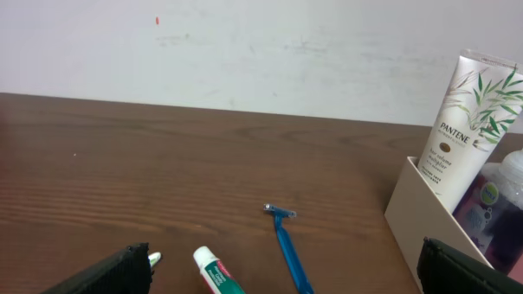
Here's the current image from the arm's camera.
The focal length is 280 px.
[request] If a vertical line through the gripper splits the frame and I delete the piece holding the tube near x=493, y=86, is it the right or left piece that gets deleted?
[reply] Right.
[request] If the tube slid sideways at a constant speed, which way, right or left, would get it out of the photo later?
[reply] Left.
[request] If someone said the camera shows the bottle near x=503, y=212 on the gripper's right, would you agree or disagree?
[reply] Agree.
